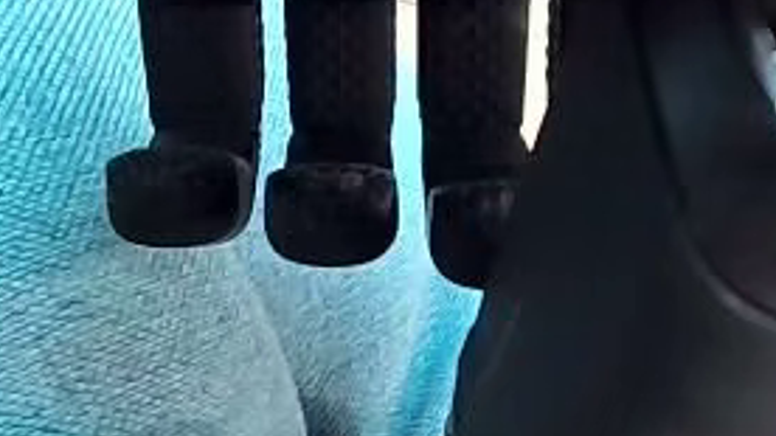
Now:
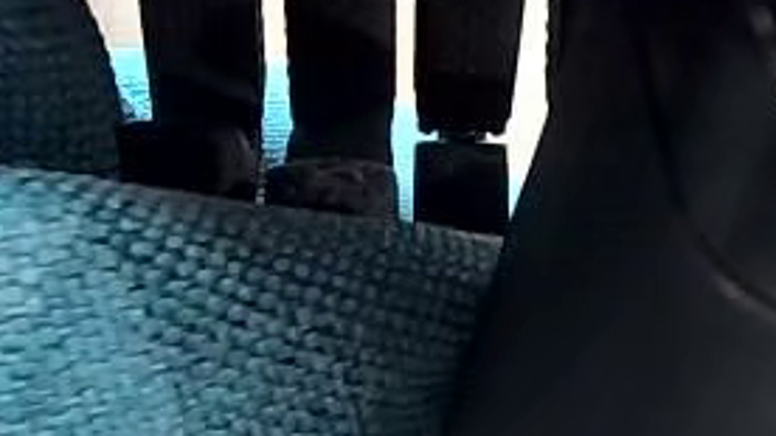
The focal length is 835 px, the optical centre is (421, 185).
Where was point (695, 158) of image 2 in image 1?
on the gripper
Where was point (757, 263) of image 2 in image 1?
on the gripper
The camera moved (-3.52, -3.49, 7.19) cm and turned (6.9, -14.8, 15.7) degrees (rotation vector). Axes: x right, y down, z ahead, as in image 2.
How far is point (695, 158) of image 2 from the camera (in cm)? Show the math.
Match in image 1: it moves with the camera, so can't triangulate
Estimated depth ≈ 5.1 cm
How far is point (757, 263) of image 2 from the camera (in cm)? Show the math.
Match in image 1: it moves with the camera, so can't triangulate
Estimated depth ≈ 5.1 cm
